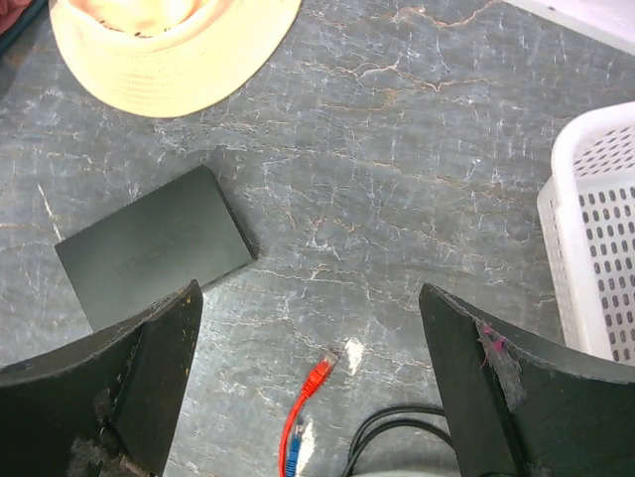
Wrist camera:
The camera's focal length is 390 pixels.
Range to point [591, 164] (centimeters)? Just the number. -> 31.0
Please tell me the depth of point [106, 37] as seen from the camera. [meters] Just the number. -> 0.344
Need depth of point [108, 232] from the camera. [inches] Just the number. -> 13.9
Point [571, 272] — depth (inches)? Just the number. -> 9.6
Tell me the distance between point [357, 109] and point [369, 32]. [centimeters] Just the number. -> 8.2
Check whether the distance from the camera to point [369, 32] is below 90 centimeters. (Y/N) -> Y
